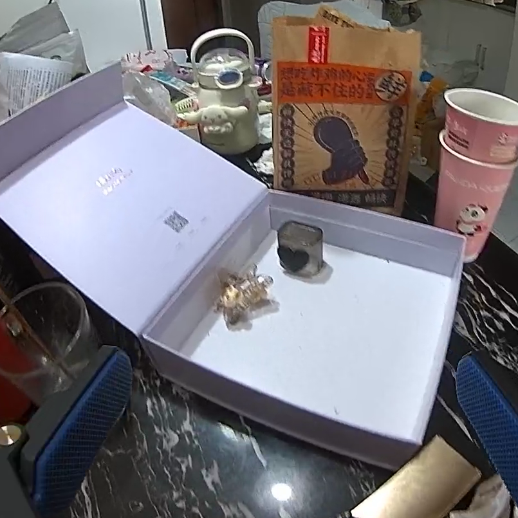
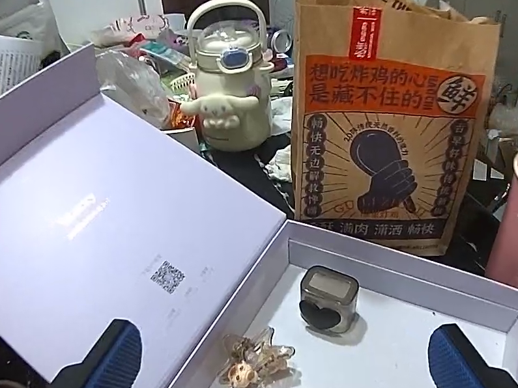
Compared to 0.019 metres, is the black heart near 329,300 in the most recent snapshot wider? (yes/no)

yes

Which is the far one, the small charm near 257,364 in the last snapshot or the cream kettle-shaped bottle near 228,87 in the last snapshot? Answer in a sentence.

Ranking the small charm near 257,364 in the last snapshot and the cream kettle-shaped bottle near 228,87 in the last snapshot by depth, the farther comes out as the cream kettle-shaped bottle.

